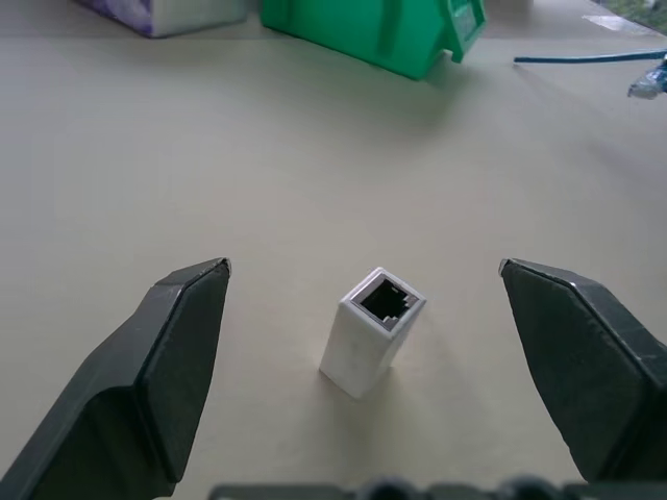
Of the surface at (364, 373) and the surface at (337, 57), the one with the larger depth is the surface at (337, 57).
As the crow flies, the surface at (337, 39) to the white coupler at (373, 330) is 27.2 centimeters.
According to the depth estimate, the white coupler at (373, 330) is 10.9 centimeters from the camera.
